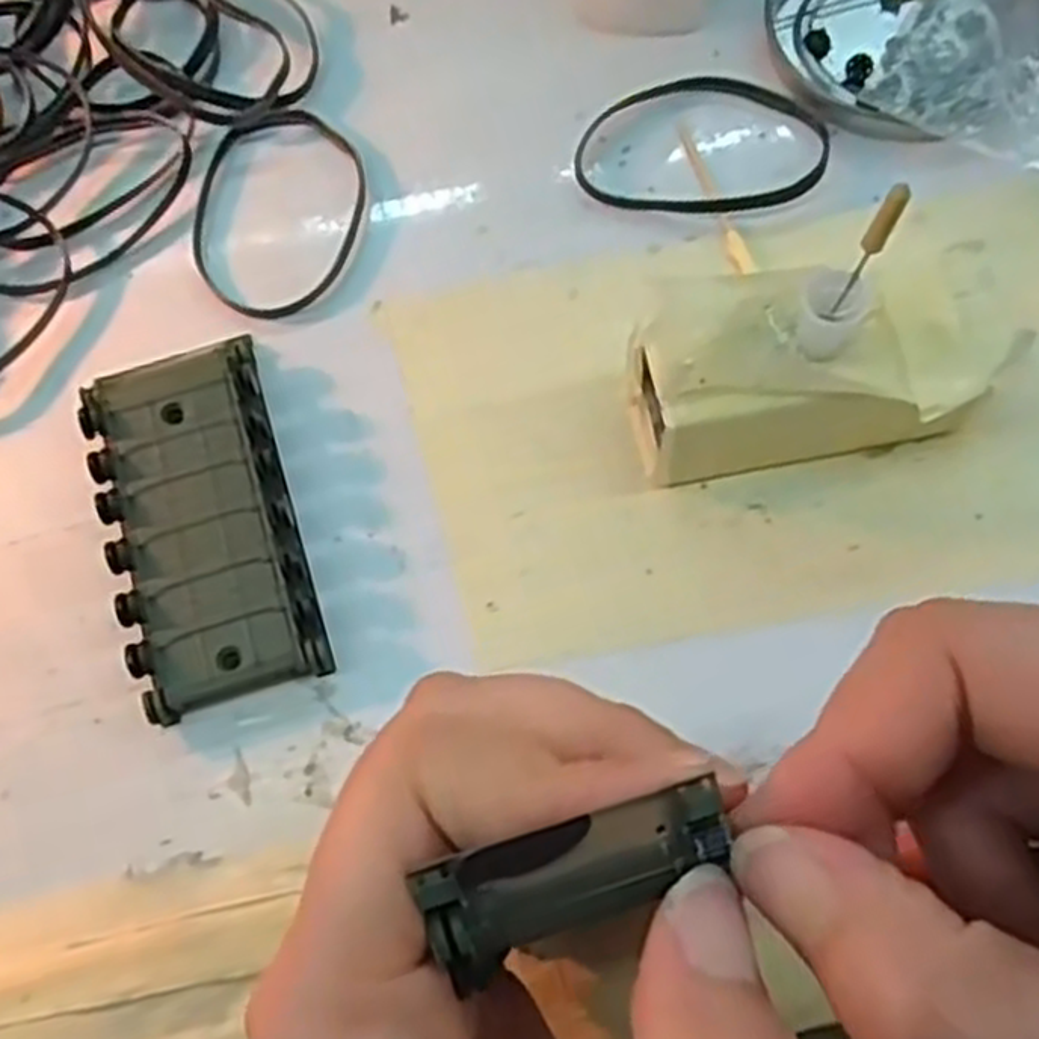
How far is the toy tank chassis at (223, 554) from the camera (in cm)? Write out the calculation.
Opposite edges: (152, 362), (238, 694)
Actual span ≈ 8.4 cm
Span in the image = √((238 − 152)² + (694 − 362)²) = 343 px
Focal length ≈ 1090 px
Distance = focal length × actual span / span in the image = 1090 × 8.4 / 343 = 26.7 cm
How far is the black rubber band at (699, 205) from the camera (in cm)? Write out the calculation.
Opposite edges: (577, 146), (830, 144)
Actual span ≈ 7.1 cm
Span in the image = √((830 − 577)² + (146 − 144)²) = 253 px
Distance = focal length × actual span / span in the image = 1090 × 7.1 / 253 = 30.6 cm
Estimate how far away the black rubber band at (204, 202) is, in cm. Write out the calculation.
Opposite edges: (280, 109), (280, 319)
Actual span ≈ 5.9 cm
Span in the image = 319 − 109 = 210 px
Distance = focal length × actual span / span in the image = 1090 × 5.9 / 210 = 30.6 cm
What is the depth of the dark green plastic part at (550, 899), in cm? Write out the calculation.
Opposite edges: (426, 939), (725, 815)
Actual span ≈ 4.4 cm
Span in the image = √((725 − 426)² + (939 − 815)²) = 324 px
Distance = focal length × actual span / span in the image = 1090 × 4.4 / 324 = 14.8 cm
